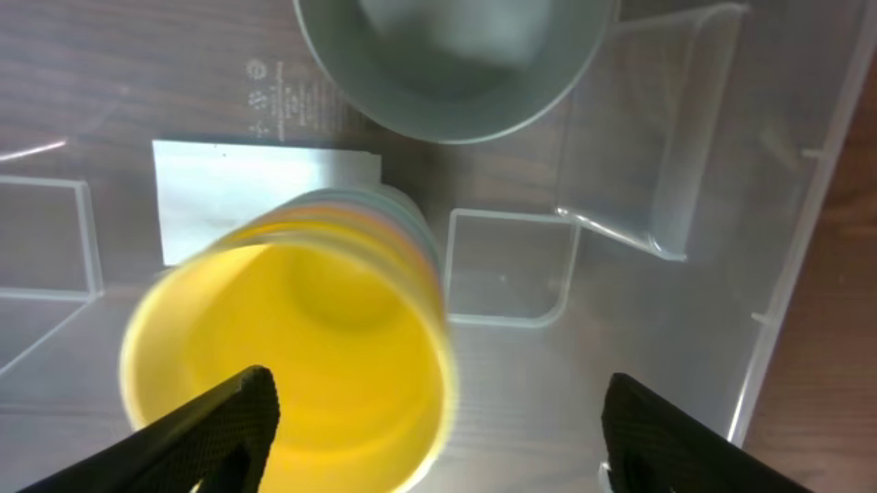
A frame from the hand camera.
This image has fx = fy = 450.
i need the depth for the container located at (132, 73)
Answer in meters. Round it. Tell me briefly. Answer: Approximately 0.23 m.
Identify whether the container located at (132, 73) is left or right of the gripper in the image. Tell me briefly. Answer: Left, no doubt.
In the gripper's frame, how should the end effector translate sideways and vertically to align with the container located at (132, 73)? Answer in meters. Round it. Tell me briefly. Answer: Go 0.16 m left and 0.06 m up.
